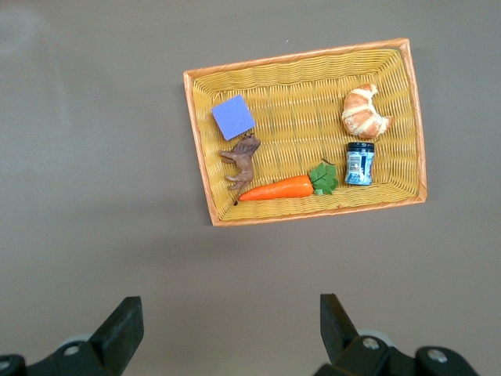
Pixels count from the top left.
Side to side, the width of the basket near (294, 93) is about 395 mm.
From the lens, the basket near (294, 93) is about 580 mm away.
